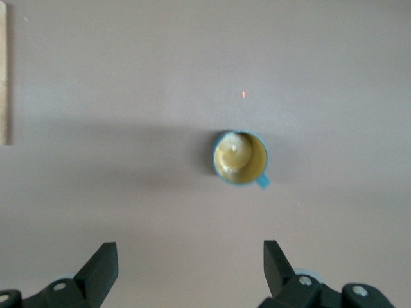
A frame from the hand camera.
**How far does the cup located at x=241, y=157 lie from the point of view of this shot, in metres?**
0.447 m

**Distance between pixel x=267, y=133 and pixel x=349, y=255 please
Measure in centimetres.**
29.2 cm

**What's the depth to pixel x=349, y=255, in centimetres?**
48.0 cm

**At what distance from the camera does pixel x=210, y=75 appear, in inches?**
17.0 in

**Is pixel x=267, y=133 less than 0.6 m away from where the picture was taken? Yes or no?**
Yes

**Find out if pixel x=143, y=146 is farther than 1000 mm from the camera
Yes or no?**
No

